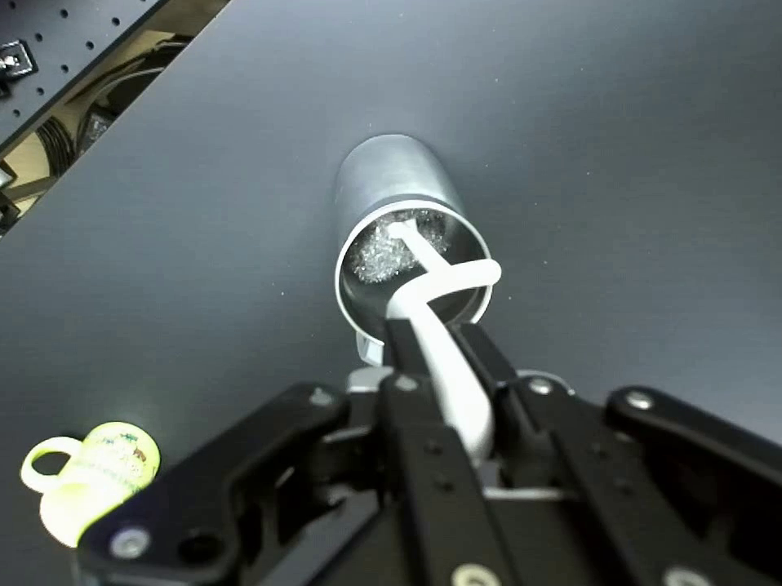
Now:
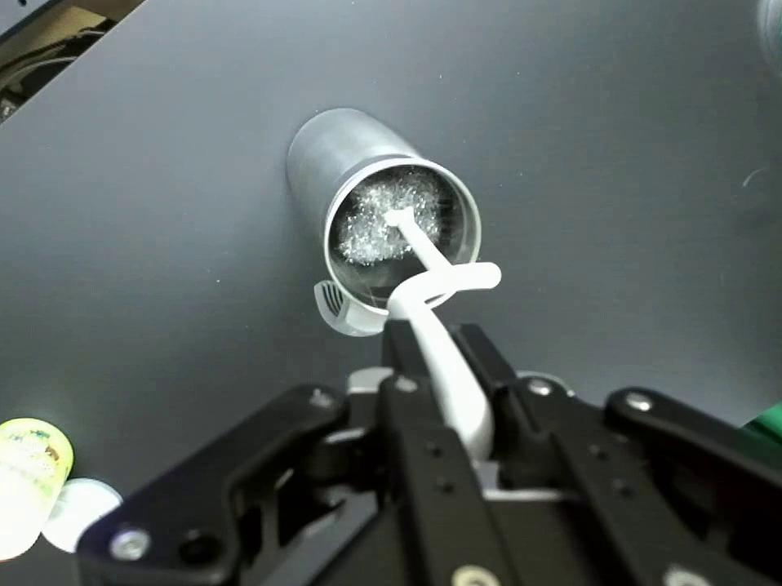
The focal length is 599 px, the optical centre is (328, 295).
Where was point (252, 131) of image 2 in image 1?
[306, 149]
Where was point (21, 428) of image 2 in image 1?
[112, 431]
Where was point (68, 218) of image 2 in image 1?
[142, 240]
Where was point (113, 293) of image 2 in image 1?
[185, 307]
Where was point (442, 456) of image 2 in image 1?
on the gripper
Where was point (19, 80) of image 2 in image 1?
[106, 95]
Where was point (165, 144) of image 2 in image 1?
[225, 166]
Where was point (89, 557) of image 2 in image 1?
on the gripper
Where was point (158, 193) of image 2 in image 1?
[221, 213]
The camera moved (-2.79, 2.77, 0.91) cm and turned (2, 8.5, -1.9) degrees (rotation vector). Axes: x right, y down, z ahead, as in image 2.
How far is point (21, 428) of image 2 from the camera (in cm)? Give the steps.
In image 1: (112, 431)
Lens distortion: small
With the camera's turn undone = (112, 431) rotated by (-2, -8.5, 1.9) degrees = (-3, 454)
Parallax in y = 454 - 428 = 26 px
Pixels from centre = 454 - 295 = 159 px
Depth = (focal length · move down - pixels from centre · move ahead) / parallax = (599 · 2.77 - 159 · 0.91) / 26 = (1659.23 - 144.69) / 26 = 1514.54 / 26 = 58.3 cm
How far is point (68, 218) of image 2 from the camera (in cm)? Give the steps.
In image 1: (142, 240)
Lens distortion: small
With the camera's turn undone = (142, 240) rotated by (-2, -8.5, 1.9) degrees = (42, 250)
Parallax in y = 250 - 218 = 32 px
Pixels from centre = 250 - 295 = -45 px
Depth = (focal length · move down - pixels from centre · move ahead) / parallax = (599 · 2.77 - (-45) · 0.91) / 32 = (1659.23 - (-40.95)) / 32 = 1700.18 / 32 = 53.1 cm
